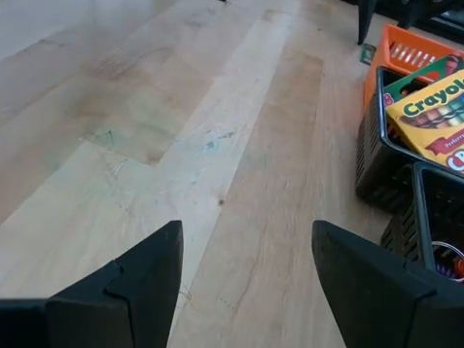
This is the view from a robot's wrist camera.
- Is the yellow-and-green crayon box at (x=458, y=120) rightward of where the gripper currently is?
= Yes
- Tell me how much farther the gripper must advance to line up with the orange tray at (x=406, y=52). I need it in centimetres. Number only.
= 24.3
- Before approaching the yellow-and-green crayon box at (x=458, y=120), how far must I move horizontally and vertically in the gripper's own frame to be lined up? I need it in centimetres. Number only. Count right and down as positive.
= 14.9, -2.0
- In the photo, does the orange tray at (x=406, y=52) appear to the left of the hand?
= No
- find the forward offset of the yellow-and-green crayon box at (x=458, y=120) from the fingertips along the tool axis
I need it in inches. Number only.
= 4.3
